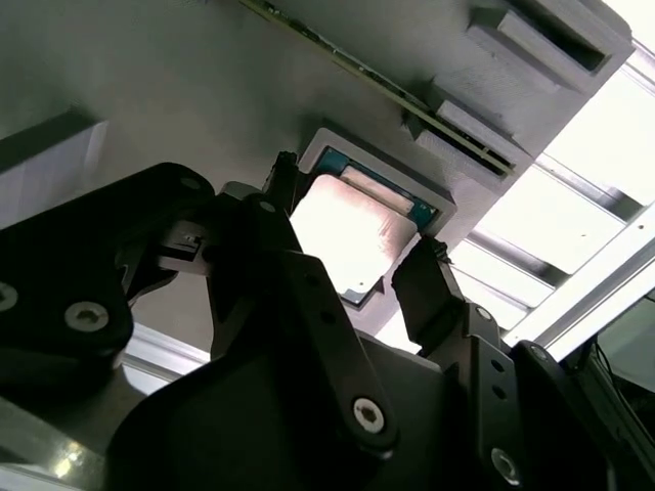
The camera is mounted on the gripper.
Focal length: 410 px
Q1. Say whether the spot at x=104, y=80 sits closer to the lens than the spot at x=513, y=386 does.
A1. No.

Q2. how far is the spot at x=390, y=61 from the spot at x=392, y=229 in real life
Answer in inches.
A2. 2.2 inches.

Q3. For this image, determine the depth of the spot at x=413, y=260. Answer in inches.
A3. 5.8 inches.

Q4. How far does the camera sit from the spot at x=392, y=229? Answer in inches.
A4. 5.9 inches.

